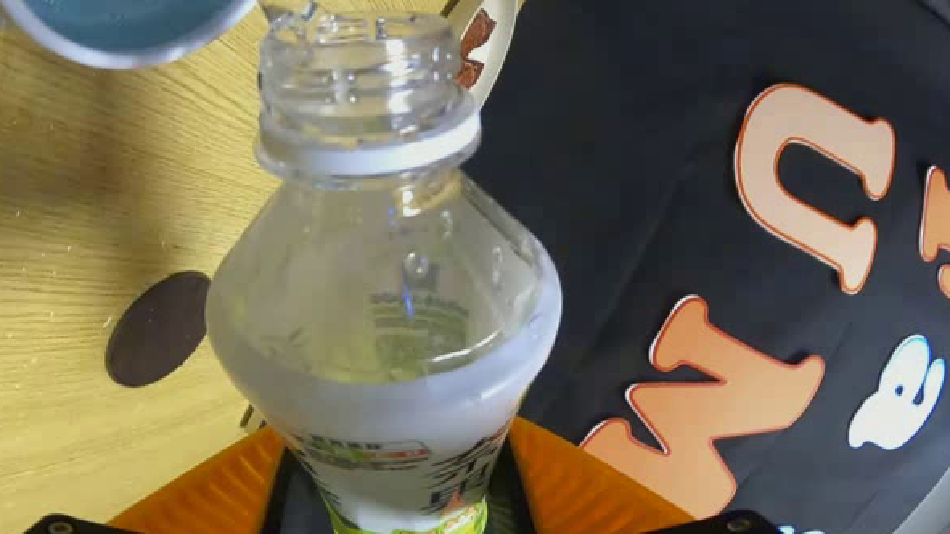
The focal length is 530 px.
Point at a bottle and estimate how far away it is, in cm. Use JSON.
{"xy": [384, 287], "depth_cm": 7.9}
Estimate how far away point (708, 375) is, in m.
0.59
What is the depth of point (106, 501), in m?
0.37
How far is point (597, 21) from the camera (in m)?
0.76
